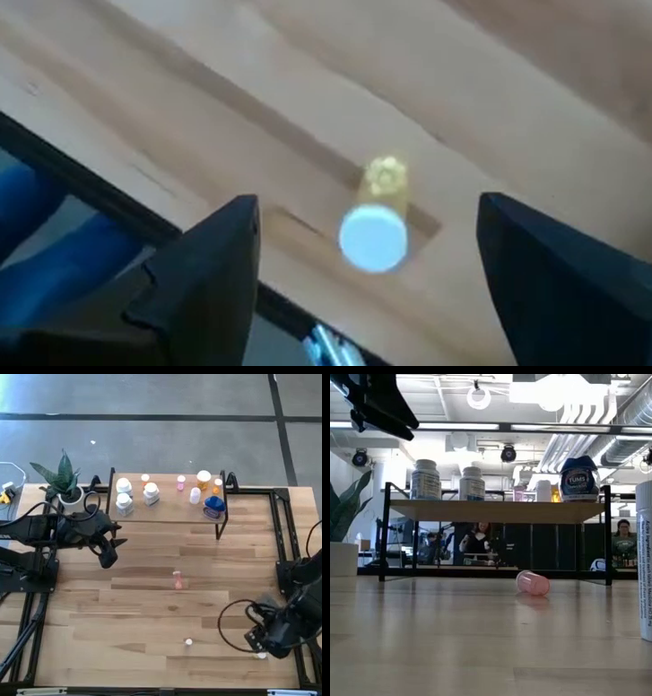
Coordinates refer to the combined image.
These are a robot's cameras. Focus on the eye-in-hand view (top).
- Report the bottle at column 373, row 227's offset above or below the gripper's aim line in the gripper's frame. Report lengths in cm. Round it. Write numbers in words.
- six centimetres down
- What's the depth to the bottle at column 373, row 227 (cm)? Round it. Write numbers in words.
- twenty-one centimetres
